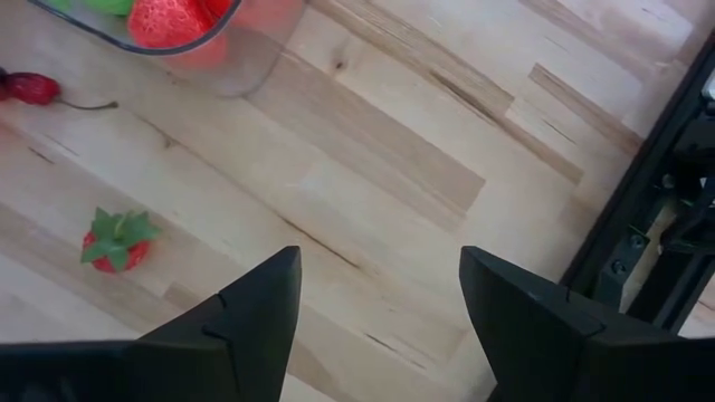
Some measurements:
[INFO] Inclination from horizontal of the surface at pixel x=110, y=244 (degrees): 17
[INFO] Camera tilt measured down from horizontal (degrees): 85
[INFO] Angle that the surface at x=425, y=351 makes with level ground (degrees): 0
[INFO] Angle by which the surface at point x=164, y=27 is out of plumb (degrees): 74
